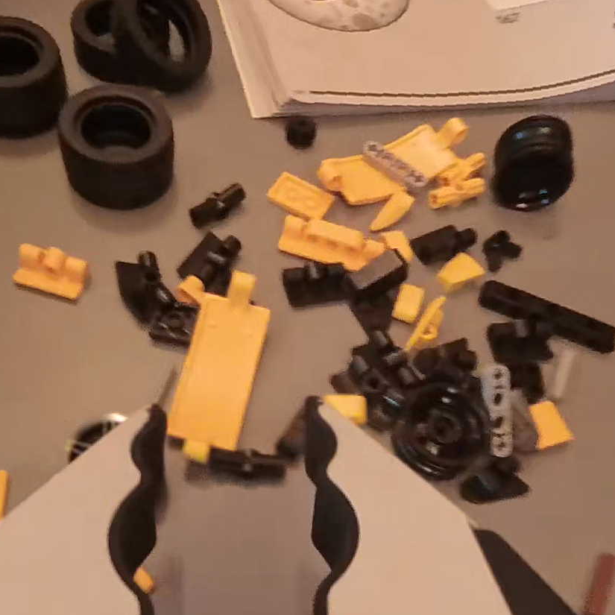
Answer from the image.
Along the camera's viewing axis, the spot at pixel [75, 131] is 9.3 in out.
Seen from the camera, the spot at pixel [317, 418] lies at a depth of 4.9 in.
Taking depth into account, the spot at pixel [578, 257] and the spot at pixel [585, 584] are 5.6 in apart.
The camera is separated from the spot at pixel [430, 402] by 8.2 in.
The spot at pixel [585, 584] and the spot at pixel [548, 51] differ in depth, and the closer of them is the spot at pixel [585, 584].
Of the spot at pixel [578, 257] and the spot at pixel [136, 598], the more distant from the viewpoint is the spot at pixel [578, 257].
